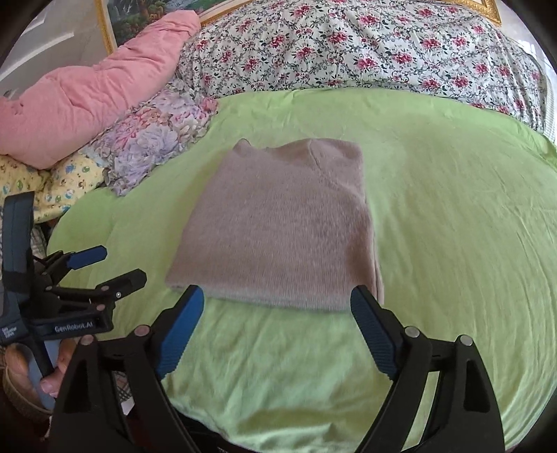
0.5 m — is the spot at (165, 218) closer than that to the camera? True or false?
true
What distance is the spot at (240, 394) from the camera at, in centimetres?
~14.8 cm
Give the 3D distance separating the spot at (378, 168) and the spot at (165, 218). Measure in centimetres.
~39.1 cm
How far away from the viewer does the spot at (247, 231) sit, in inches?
~8.8 in
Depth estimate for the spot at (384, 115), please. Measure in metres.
~0.421 m
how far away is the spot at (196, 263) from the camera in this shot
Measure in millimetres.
~219 mm
